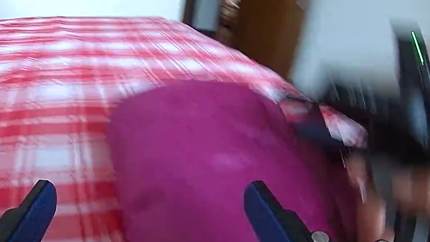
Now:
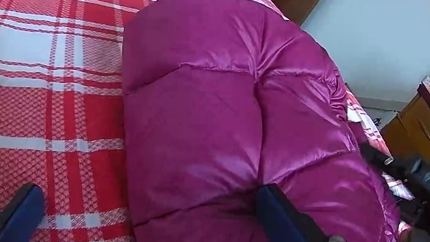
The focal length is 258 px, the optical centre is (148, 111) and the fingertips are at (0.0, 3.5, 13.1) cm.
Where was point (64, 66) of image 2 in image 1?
[82, 169]
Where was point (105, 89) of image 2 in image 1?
[109, 177]
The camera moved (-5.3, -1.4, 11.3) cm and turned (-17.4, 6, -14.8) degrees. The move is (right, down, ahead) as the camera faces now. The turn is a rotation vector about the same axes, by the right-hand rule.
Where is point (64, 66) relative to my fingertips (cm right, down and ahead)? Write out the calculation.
Same point in image 1: (82, 169)
Lens distortion: too large to triangulate
Depth by eye ~ 16.7 cm
Right of the camera ~ -5.7 cm
Down from the camera ~ -3.0 cm
Offset = (right, down, depth) - fingertips = (-5.7, -3.0, 16.7) - (0.0, 3.5, 13.1) = (-5.7, -6.5, 3.6) cm
Between the fingers? no
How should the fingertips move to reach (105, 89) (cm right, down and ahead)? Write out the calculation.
Same point in image 1: (109, 177)
Lens distortion: too large to triangulate
Depth by eye ~ 16.8 cm
Right of the camera = (x - centre x) * depth / focal length = (105 - 148) * 16.8 / 258 = -2.8 cm
Down from the camera = (y - centre y) * depth / focal length = (89 - 111) * 16.8 / 258 = -1.4 cm
Offset = (right, down, depth) - fingertips = (-2.8, -1.4, 16.8) - (0.0, 3.5, 13.1) = (-2.8, -4.9, 3.7) cm
Between the fingers? no
